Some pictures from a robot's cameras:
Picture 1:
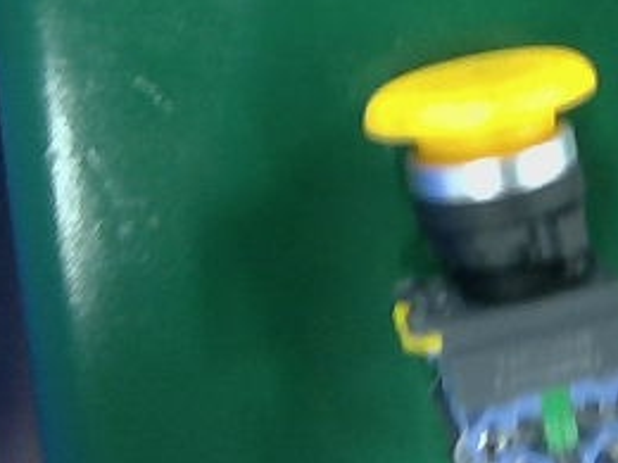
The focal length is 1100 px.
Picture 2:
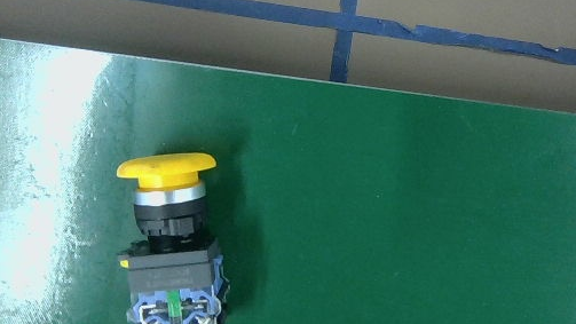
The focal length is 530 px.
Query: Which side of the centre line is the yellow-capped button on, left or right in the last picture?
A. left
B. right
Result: A.
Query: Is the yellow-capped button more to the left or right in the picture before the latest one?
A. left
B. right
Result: B.
